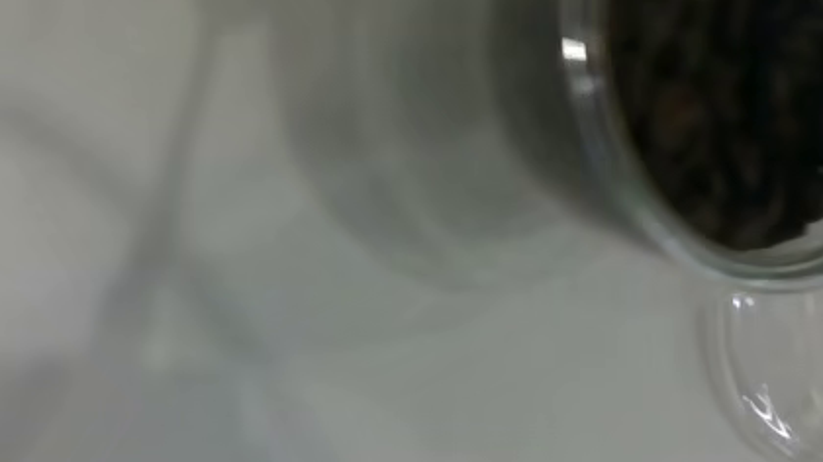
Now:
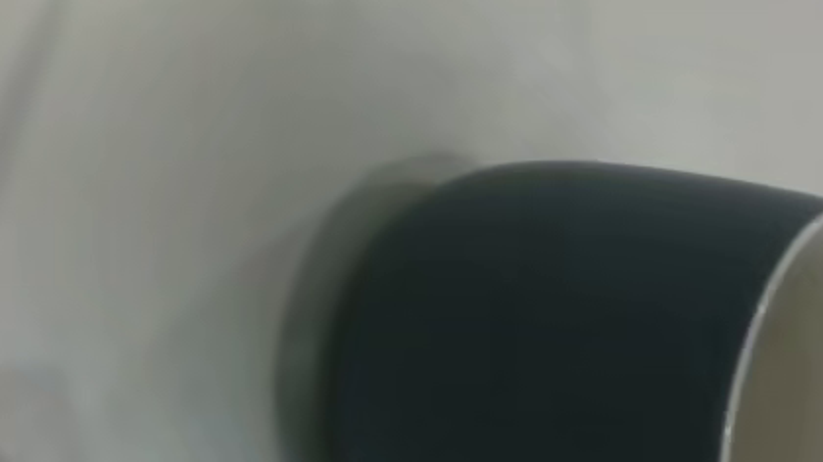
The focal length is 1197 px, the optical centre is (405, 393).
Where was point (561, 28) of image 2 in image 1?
out of view
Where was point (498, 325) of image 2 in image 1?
out of view
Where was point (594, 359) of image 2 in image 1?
out of view
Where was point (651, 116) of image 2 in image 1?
out of view
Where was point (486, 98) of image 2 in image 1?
out of view
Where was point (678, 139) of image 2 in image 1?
out of view
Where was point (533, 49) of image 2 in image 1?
out of view
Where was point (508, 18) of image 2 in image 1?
out of view
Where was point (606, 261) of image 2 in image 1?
out of view
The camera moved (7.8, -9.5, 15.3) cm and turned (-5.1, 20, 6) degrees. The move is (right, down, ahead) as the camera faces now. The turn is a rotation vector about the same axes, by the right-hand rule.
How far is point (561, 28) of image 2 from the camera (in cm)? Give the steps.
In image 1: out of view, so can't triangulate
Depth: about 29.8 cm
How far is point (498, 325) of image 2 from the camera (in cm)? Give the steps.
In image 1: out of view, so can't triangulate
Depth: about 21.0 cm
